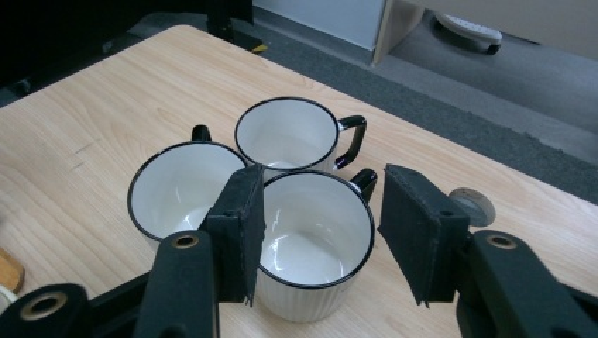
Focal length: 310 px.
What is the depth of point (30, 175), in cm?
33.5
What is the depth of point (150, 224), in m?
0.224
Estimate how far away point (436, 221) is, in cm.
7.0
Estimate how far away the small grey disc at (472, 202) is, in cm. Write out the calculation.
True size ≈ 4.8 cm
Endpoints: (461, 187), (489, 224)
Size in the image = √((489 - 461)² + (224 - 187)²) = 46 px
Depth = focal length · true size / size in the image = 310 · 4.8 / 46 = 32.3 cm
